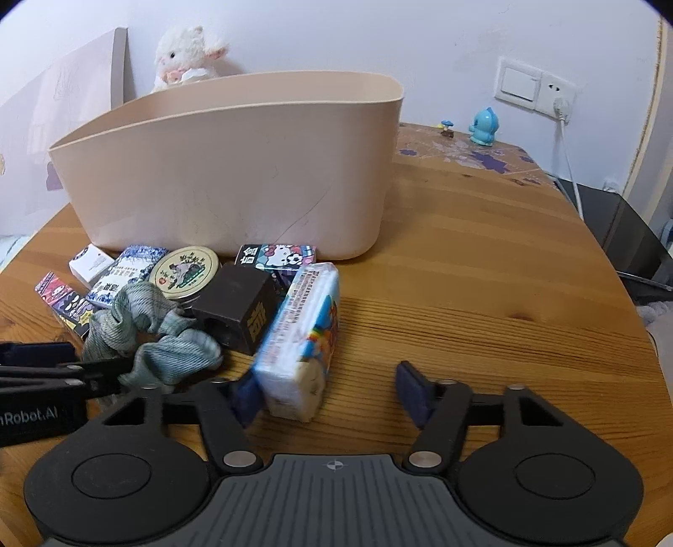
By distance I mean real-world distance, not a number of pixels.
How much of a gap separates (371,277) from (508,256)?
0.422ft

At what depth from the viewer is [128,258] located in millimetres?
202

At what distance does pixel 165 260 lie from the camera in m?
0.20

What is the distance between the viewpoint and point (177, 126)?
0.14 meters

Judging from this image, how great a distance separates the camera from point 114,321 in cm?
13.6

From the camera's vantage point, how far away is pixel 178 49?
373mm

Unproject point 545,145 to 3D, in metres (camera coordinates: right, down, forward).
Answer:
(0.428, -0.303, 0.477)

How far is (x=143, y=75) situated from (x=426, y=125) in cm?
63.9

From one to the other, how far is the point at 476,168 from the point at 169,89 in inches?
16.24

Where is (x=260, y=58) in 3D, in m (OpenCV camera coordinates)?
(-0.140, -0.455, 0.468)

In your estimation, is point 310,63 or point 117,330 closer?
point 117,330

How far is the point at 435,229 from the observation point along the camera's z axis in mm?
266

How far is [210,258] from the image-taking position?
202 millimetres

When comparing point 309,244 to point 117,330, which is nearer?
point 117,330

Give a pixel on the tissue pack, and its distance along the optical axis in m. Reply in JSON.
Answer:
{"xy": [300, 343], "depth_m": 0.129}

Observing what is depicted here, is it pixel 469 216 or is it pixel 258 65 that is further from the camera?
pixel 258 65

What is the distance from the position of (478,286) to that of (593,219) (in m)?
0.40

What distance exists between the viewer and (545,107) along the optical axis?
0.42 meters
